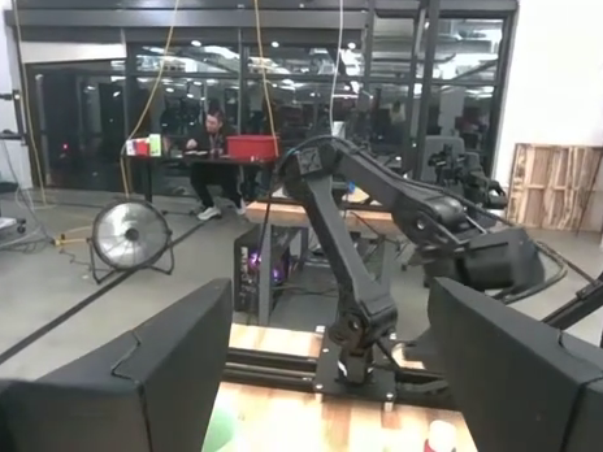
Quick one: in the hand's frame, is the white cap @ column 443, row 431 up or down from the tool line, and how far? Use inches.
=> Down 12.4 in
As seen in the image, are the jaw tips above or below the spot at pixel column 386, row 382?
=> Above
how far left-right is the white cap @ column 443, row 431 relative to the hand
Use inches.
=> Right 5.7 in
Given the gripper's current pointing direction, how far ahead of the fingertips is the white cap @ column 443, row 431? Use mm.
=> ~256 mm
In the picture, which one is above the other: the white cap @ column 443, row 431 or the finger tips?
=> The finger tips
